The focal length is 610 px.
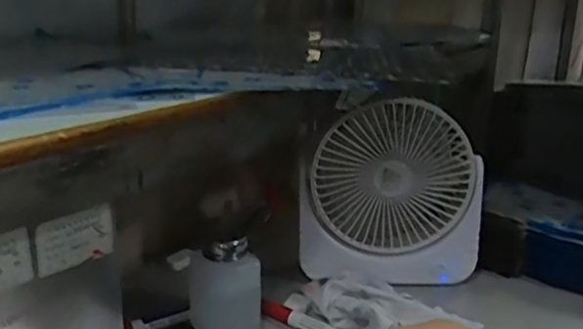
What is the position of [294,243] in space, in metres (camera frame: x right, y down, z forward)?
(0.004, 0.086, 0.668)

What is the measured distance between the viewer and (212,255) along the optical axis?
54.2cm

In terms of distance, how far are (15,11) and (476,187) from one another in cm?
49.0

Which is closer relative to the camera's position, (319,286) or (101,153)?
(101,153)

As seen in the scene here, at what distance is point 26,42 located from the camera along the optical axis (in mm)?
591

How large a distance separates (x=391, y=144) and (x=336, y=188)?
0.080 m

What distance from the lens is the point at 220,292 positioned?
553 mm

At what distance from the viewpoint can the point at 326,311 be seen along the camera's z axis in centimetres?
58.8

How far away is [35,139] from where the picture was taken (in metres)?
0.292

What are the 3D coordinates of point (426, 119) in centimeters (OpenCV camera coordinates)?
(13.6, -4.5, 61.8)

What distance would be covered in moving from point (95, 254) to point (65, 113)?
0.523 feet

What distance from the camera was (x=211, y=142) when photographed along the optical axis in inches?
16.02

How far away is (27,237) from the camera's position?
41.4 centimetres

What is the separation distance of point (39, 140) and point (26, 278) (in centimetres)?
16.7

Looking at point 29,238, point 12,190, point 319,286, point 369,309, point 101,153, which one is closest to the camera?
point 12,190

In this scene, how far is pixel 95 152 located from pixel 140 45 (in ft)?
1.248

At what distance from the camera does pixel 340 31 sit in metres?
0.880

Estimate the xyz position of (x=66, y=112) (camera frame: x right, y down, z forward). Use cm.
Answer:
(-12.5, -2.9, 33.9)

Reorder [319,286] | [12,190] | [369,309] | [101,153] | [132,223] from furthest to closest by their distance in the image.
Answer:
[132,223] → [319,286] → [369,309] → [101,153] → [12,190]

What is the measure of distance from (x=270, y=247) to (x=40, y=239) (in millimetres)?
310

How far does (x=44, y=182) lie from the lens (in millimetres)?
306

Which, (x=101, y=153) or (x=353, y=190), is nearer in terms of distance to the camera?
(x=101, y=153)
